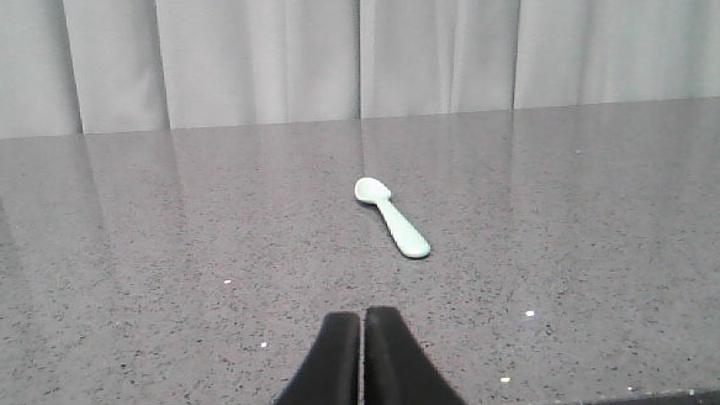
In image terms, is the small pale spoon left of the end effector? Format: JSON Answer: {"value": false}
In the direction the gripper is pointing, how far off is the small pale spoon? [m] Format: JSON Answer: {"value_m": 0.430}
